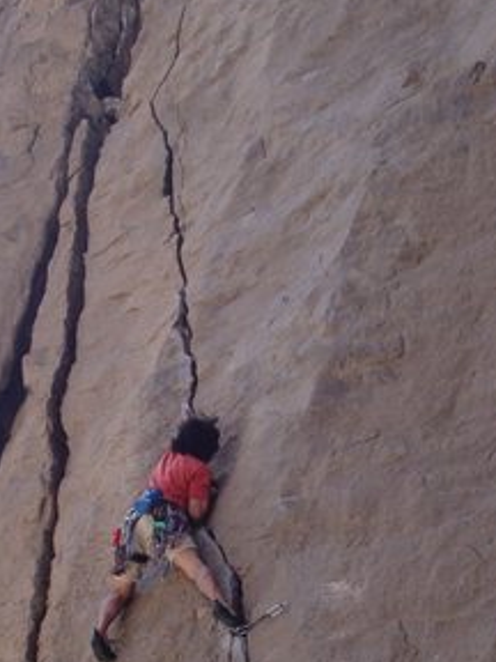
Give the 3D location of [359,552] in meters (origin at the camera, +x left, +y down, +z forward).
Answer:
(-0.49, 0.98, 5.84)

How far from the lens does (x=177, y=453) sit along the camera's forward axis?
6.71 metres

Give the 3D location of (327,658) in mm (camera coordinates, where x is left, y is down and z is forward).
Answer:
(-344, 1414, 5662)

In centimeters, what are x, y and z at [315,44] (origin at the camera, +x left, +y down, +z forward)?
(-40, -167, 800)

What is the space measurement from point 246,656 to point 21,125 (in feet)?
19.4

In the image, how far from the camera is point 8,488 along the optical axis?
27.3 ft

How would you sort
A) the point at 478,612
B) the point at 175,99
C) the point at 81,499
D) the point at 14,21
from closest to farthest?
the point at 478,612 → the point at 81,499 → the point at 175,99 → the point at 14,21

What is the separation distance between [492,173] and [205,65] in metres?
3.15

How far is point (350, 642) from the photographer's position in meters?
5.63

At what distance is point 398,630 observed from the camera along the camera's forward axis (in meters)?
5.49

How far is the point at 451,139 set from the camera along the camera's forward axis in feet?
22.0

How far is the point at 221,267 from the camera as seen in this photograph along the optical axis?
7.69 meters

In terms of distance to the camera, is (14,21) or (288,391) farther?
(14,21)

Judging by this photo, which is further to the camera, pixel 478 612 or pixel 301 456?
pixel 301 456

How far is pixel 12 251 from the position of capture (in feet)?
32.1

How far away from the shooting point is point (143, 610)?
659cm

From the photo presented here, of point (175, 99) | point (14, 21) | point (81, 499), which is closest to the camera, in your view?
point (81, 499)

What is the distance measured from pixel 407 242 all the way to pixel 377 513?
144 cm

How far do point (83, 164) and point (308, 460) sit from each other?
416 centimetres

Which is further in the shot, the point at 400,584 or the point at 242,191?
the point at 242,191

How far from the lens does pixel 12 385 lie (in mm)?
9053

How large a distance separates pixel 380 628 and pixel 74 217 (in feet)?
15.6

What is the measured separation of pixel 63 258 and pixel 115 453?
214 centimetres
